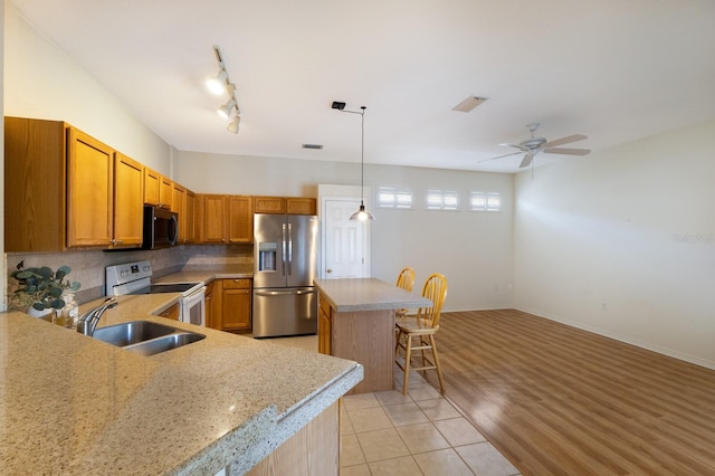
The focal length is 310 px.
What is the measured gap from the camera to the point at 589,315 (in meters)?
4.81

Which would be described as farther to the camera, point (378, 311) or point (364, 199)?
point (364, 199)

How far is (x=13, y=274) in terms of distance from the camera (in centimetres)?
170

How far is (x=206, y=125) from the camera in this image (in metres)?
3.74

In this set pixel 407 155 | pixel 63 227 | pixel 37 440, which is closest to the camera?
pixel 37 440

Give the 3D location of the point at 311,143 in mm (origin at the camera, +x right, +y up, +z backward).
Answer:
(-658, 1339, -4449)

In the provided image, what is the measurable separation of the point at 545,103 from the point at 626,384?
9.28 feet

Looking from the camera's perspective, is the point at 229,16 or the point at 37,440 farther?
the point at 229,16

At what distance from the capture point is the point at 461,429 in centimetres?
231

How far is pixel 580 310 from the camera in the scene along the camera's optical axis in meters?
4.94

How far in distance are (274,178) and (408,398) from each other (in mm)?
3837

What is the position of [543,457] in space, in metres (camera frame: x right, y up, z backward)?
(1.21, -1.43, -2.04)

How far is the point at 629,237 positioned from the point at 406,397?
12.9 feet

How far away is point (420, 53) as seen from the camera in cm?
226

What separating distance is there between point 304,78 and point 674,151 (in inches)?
178

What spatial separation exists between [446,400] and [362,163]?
3.92 meters

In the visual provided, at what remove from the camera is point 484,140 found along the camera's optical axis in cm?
419

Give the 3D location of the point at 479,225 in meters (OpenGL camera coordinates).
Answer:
(2.41, 0.25, -6.18)

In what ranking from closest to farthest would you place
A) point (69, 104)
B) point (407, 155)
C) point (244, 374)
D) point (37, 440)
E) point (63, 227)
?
point (37, 440) → point (244, 374) → point (63, 227) → point (69, 104) → point (407, 155)

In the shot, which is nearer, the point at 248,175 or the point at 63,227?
the point at 63,227

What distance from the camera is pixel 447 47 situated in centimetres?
219

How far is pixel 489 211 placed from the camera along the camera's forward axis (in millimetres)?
6230

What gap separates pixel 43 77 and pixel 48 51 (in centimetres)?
20
